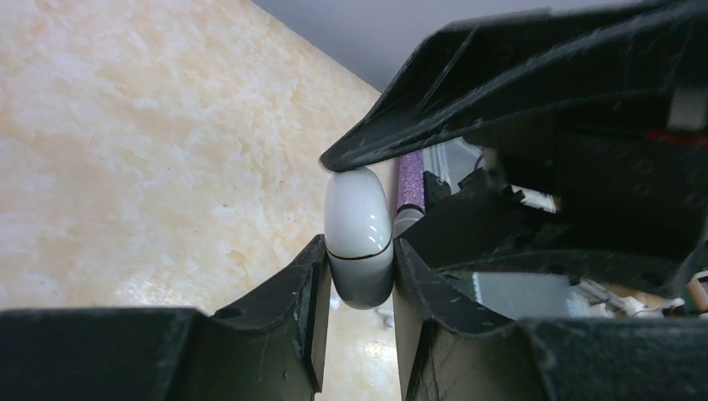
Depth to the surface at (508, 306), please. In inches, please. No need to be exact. 26 inches
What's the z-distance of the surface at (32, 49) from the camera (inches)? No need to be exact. 13 inches
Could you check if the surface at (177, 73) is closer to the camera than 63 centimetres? Yep
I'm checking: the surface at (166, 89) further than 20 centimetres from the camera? Yep
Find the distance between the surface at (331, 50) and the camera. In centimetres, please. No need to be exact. 71 centimetres
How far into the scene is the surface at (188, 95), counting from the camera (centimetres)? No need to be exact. 41 centimetres
